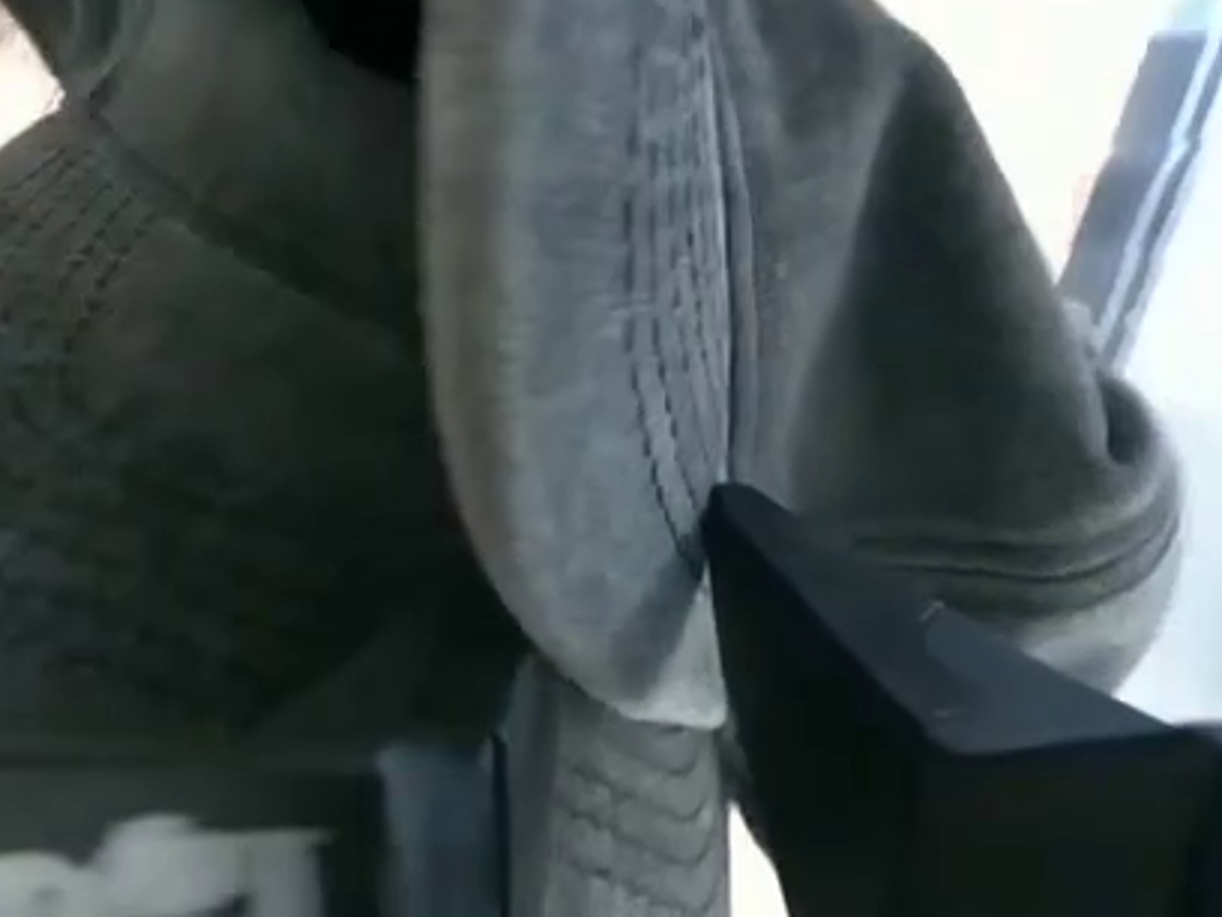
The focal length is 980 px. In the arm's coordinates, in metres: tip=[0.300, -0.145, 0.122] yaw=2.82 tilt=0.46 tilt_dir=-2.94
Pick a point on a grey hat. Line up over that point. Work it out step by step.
Grey hat: at (600, 486)
Where the gripper would land: (658, 544)
Offset right in the image ~ -0.013 m
Offset up in the image ~ 0.011 m
Image right, in the arm's axes = (cos(yaw), sin(yaw)) = (cos(2.82), sin(2.82)) = (-0.949, 0.316)
Image up, in the arm's axes = (-sin(yaw), cos(yaw)) = (-0.316, -0.949)
Move = offset right * image right + offset up * image up = -0.013 * (-0.949, 0.316) + 0.011 * (-0.316, -0.949) = (0.009, -0.015) m
Goal = tip + move = (0.300, -0.145) + (0.009, -0.015) = (0.309, -0.160) m
Length of the move = sqrt(0.009**2 + (-0.015)**2) = 0.017 m
Lined up before the move (within 0.02 m)? 0.017 < 0.02, so yes
